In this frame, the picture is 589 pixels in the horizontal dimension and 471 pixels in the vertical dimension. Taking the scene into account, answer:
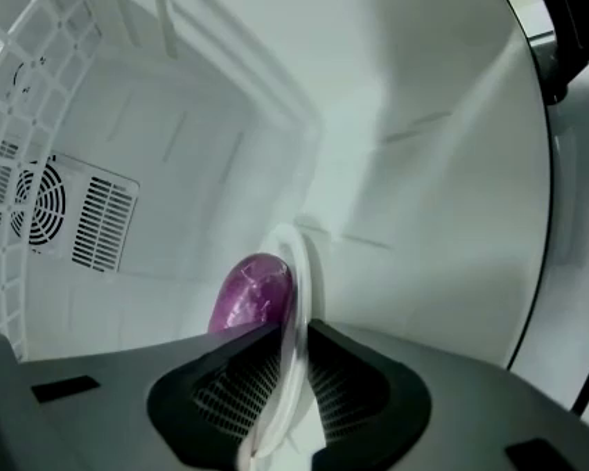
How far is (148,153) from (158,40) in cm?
10.1

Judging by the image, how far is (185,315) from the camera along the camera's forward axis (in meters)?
0.200

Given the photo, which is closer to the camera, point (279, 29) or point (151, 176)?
point (279, 29)

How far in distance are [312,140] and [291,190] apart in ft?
0.178

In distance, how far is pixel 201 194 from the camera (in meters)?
0.190

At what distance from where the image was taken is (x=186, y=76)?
149 mm

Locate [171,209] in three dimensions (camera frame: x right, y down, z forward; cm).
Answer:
(-11.8, -2.3, 18.1)

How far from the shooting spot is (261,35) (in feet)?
0.333

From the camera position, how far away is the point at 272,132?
0.199 meters

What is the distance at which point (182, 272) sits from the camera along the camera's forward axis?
0.637 feet

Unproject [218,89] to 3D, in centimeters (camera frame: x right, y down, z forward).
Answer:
(-7.1, -13.6, 16.2)

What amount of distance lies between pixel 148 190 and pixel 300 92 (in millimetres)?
163

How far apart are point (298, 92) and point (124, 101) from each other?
6.51 inches

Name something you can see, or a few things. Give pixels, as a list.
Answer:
- fan vent (50,208)
- eggplant (250,291)
- white plate (302,299)

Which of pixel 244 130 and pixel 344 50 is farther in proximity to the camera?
pixel 244 130

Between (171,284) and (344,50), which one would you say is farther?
(171,284)

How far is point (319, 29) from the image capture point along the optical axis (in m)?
0.089

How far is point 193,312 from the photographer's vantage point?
0.203 metres
